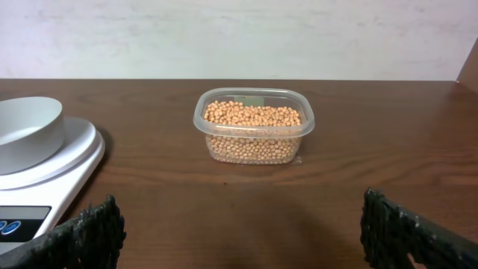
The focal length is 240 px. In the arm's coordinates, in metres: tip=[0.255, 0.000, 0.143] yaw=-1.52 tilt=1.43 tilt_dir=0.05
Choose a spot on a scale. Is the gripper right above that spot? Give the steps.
Scale: at (40, 189)
Going straight down, the gripper lands: below the picture
Gap right in the picture: about -0.227 m
Gap up in the picture: about 0.136 m
Picture right, in the arm's axes = (cos(yaw), sin(yaw)) = (cos(-1.52), sin(-1.52)) = (0.051, -0.999)
Picture up, in the arm's axes = (-sin(yaw), cos(yaw)) = (0.999, 0.051)
Move = gap right * picture right + gap up * picture up = -0.227 * (0.051, -0.999) + 0.136 * (0.999, 0.051) = (0.124, 0.234) m
Goal = tip + move = (0.255, 0.000) + (0.124, 0.234) = (0.379, 0.234) m
Length of the move = sqrt(0.124^2 + 0.234^2) = 0.265 m
Lined up (within 0.02 m)? 0.265 >= 0.02, so no
